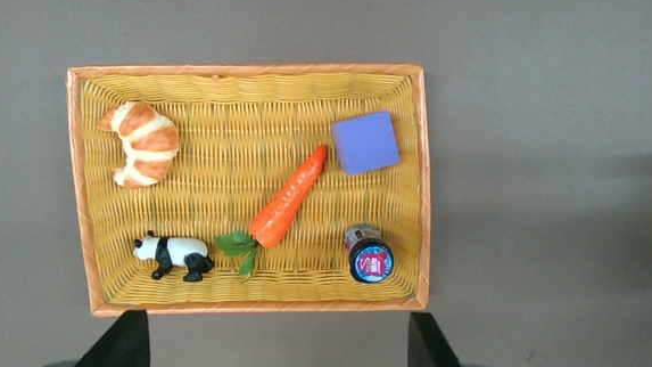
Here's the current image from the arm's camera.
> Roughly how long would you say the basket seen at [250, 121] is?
40 cm.
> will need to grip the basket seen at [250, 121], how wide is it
Just about 27 cm.
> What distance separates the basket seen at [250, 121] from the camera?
Its depth is about 55 cm.
